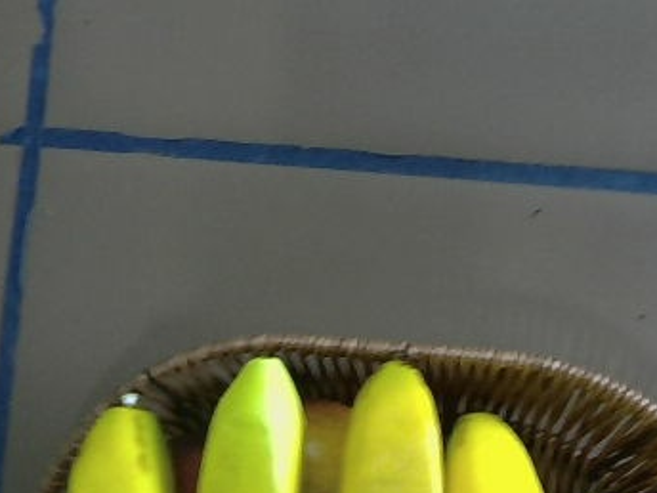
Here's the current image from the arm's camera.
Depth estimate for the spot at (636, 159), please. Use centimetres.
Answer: 38.4 cm.
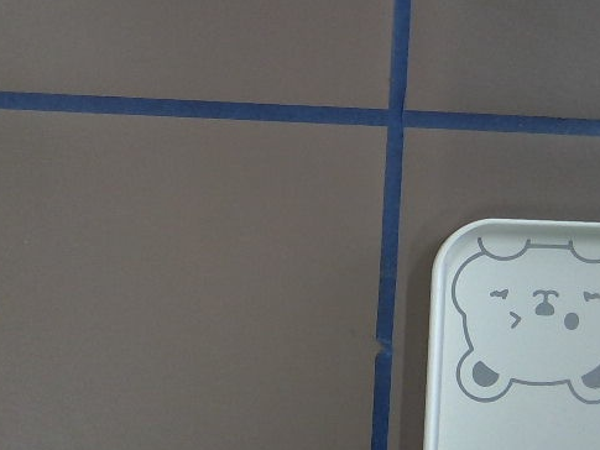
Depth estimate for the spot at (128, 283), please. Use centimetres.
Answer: 33.6 cm.
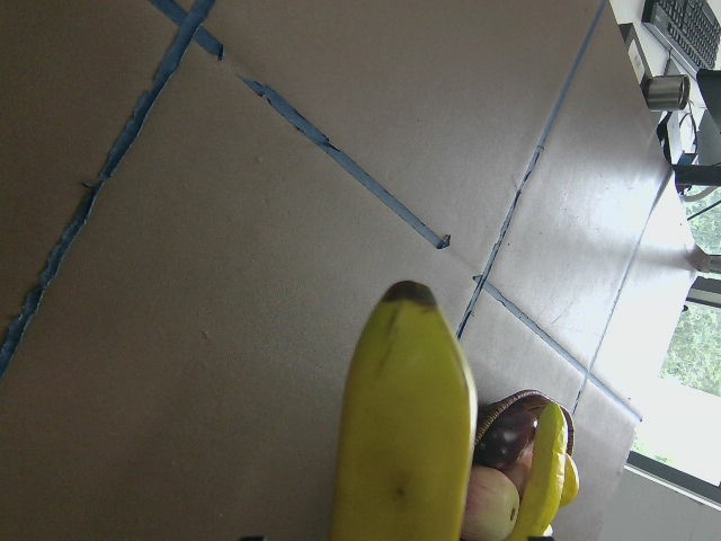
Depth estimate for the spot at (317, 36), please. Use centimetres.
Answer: 37.1 cm.
